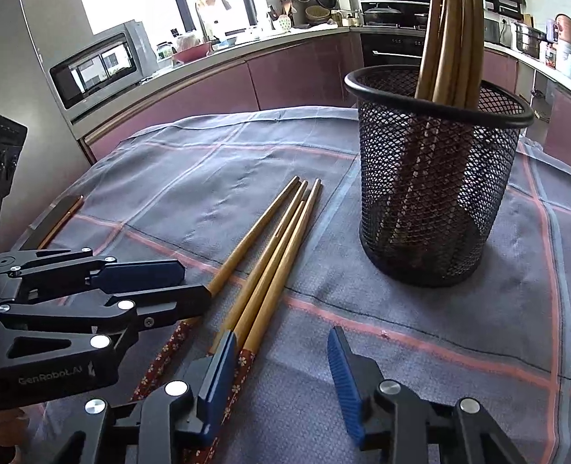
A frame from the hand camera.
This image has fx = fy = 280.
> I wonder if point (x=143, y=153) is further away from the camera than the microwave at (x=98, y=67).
No
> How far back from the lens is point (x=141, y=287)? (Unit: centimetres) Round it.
Point (x=141, y=287) sits about 15 centimetres away.
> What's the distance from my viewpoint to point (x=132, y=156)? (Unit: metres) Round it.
I'd say 0.35 metres.
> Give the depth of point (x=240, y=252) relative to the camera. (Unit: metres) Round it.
Looks like 0.17 metres.
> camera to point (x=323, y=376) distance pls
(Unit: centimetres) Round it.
Roughly 11 centimetres.
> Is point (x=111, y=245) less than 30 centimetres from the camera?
Yes
